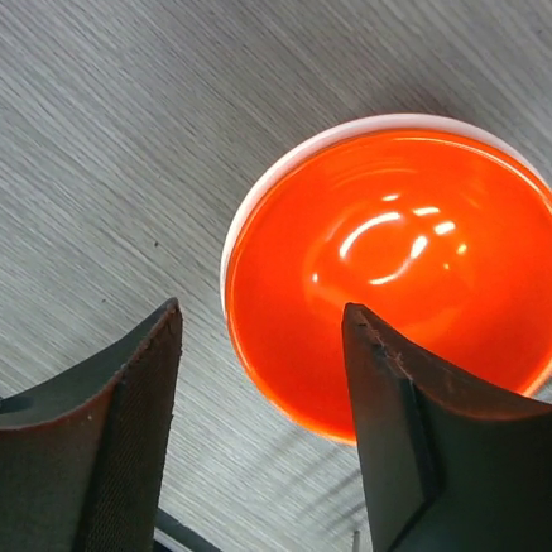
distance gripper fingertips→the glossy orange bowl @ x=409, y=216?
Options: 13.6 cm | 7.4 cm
7.4 cm
